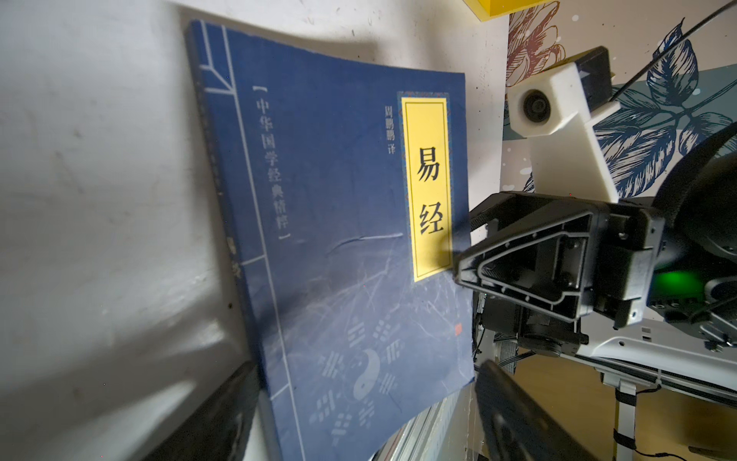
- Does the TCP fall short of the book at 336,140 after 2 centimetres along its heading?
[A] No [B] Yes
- B
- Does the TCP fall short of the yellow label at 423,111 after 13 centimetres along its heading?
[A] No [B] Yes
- A
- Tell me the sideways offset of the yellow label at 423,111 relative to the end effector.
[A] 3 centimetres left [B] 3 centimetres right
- B
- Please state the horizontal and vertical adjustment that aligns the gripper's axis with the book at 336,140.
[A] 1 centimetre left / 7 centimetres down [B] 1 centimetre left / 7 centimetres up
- B
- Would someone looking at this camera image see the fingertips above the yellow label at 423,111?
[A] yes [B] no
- B
